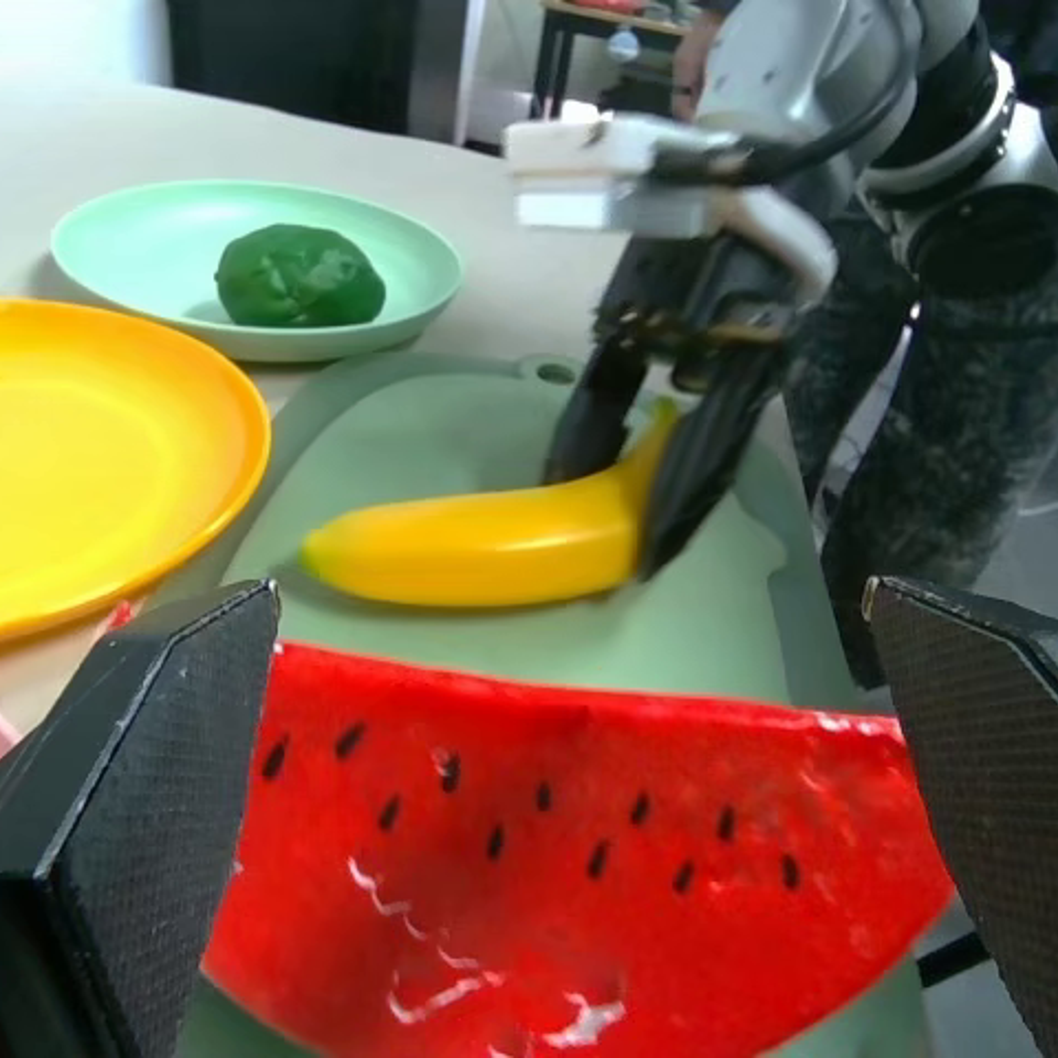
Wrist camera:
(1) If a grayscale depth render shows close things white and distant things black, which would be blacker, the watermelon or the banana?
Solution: the banana
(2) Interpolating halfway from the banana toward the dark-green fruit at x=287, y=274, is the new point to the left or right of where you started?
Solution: left
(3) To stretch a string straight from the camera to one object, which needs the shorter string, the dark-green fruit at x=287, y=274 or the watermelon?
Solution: the watermelon
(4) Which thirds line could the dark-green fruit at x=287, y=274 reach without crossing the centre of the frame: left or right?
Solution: left
